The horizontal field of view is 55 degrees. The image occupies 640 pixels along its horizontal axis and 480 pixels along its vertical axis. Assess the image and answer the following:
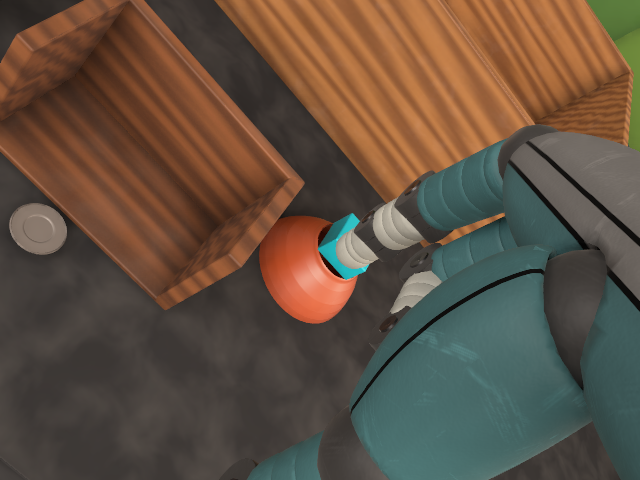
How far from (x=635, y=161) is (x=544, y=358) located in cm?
3.6

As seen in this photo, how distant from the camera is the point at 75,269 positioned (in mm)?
502

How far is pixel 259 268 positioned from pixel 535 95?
759mm

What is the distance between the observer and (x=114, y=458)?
469 mm

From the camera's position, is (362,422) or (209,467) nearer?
(362,422)

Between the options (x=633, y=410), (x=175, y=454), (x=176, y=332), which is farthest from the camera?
(x=176, y=332)

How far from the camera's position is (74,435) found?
456mm

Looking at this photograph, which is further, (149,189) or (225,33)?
(225,33)

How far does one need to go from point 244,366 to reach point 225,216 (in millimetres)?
145

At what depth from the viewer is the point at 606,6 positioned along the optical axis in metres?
1.308

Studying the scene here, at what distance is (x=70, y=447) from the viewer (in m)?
0.451

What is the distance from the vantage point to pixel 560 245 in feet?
0.276

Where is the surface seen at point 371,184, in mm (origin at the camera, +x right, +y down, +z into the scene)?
(68, -73, 812)

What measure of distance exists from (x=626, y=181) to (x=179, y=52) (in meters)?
0.468

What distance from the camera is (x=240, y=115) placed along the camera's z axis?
52.1cm

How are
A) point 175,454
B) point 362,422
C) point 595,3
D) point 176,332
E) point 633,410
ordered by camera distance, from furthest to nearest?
point 595,3
point 176,332
point 175,454
point 362,422
point 633,410

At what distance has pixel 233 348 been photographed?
1.893 ft

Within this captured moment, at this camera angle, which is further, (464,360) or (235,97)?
(235,97)

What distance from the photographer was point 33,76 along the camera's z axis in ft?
1.513

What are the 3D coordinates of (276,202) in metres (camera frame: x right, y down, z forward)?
(-0.036, -0.031, 0.512)

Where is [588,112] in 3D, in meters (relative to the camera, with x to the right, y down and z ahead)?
(0.457, -0.217, 1.044)

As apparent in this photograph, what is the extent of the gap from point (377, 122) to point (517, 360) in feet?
2.284

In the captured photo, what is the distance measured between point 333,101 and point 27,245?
41.0 cm
